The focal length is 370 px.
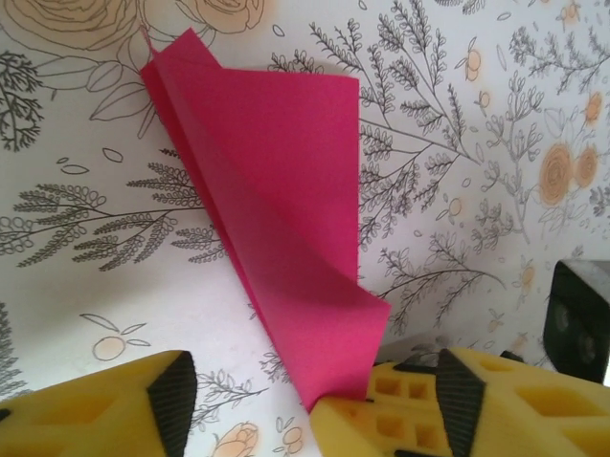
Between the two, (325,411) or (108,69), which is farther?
(325,411)

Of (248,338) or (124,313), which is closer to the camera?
(124,313)

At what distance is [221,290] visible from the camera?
0.129 m

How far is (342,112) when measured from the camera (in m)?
0.138

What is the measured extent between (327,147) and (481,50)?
0.329ft

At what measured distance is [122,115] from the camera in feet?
0.341

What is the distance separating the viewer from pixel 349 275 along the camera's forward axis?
155mm

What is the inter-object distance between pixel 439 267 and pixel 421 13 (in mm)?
116

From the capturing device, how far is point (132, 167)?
0.354ft

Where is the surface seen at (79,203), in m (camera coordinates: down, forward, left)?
(-0.007, 0.103, 0.062)

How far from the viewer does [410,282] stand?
17.9 centimetres

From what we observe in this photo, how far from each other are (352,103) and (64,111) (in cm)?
9.3

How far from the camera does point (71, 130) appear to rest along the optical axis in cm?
9.9

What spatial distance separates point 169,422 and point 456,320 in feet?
0.555

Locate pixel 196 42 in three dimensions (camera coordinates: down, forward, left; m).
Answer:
(-0.055, 0.109, 0.032)

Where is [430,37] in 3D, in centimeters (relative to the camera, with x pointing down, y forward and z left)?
(-8.1, 15.7, -5.3)

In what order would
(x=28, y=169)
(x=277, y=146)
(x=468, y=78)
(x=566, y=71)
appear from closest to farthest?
(x=28, y=169) → (x=277, y=146) → (x=468, y=78) → (x=566, y=71)

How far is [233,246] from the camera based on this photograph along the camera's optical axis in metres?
0.125

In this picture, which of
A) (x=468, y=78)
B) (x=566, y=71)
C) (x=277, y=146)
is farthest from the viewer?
(x=566, y=71)

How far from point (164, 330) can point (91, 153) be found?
0.192ft

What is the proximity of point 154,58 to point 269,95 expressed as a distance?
0.036m

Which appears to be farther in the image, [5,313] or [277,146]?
[277,146]

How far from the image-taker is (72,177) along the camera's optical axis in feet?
0.330
